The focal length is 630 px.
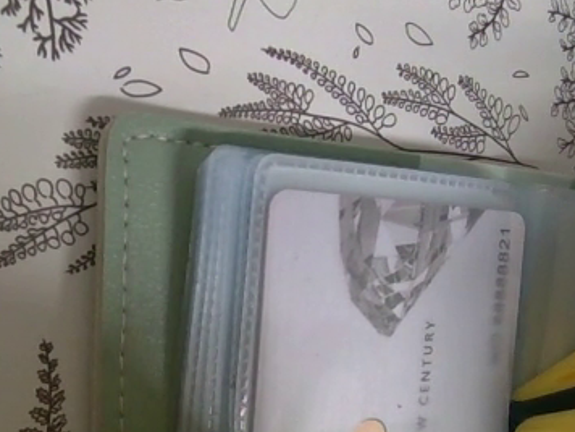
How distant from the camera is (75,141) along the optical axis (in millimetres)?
88

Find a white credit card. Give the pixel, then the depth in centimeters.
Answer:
(383, 353), 10.4 centimeters

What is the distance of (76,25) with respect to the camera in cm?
8.9

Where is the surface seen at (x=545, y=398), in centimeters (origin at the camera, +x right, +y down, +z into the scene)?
(4.7, 3.4, 11.7)

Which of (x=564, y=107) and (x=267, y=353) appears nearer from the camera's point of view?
(x=267, y=353)

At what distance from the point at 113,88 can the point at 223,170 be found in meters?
0.020

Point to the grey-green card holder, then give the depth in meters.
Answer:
(138, 321), 0.091 meters

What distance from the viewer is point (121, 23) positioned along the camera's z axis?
0.305 ft

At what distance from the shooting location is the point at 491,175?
0.436ft

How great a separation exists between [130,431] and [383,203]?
5.3 centimetres

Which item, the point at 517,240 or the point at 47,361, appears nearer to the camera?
the point at 47,361

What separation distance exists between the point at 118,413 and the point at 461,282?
62 mm

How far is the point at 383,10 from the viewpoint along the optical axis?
0.396 feet

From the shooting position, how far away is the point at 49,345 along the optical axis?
0.084 meters

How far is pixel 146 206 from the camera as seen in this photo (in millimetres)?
91

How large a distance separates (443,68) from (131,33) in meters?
0.063

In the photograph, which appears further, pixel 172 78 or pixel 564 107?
pixel 564 107

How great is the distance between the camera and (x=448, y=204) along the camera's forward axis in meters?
0.111

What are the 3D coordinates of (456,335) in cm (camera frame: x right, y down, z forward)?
(2.9, 2.1, 11.2)
